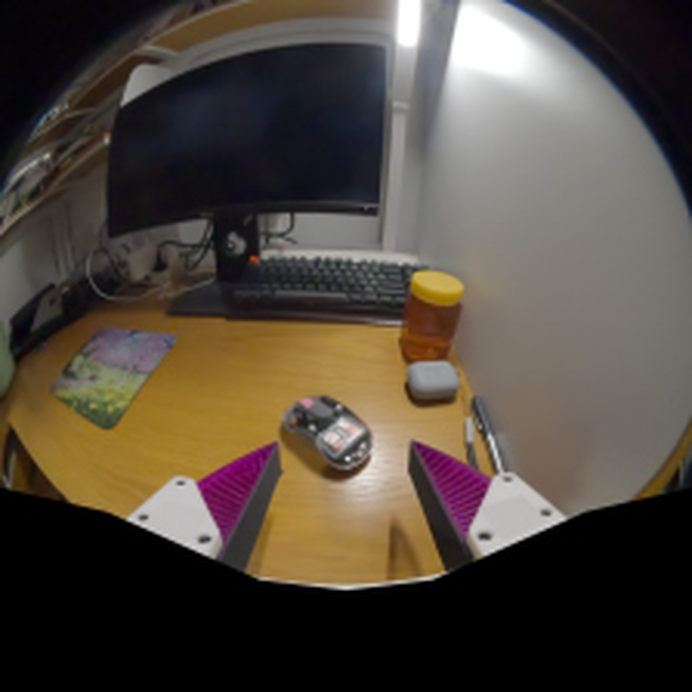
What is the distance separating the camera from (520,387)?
0.233 metres

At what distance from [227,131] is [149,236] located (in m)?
0.404

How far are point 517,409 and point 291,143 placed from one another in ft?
1.489

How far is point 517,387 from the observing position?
0.781 ft

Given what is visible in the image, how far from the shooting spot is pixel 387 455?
10.36 inches

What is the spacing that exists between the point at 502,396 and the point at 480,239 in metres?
0.203

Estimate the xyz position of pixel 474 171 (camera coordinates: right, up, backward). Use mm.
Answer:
(179, 244, -289)

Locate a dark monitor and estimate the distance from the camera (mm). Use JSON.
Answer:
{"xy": [248, 140], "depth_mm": 301}

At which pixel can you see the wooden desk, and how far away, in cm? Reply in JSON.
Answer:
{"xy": [217, 403], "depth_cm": 30.1}

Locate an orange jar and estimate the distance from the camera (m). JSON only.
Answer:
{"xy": [437, 313], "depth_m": 0.338}

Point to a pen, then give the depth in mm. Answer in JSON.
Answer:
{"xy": [486, 434], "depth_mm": 269}

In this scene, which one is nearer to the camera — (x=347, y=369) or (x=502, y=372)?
(x=502, y=372)

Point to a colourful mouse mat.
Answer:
(115, 378)

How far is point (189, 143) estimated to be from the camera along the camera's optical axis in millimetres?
287

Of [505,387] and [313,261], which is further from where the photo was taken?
[313,261]

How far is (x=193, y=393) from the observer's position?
30.7cm

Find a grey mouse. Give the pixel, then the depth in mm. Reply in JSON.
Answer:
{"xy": [325, 434], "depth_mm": 248}

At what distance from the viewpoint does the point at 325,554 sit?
0.573 ft

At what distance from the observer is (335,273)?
0.470 metres

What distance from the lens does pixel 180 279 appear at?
0.591m

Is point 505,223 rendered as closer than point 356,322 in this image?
Yes

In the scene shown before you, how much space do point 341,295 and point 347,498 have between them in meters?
0.309

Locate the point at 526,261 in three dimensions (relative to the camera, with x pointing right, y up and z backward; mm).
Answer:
(180, 84, -216)
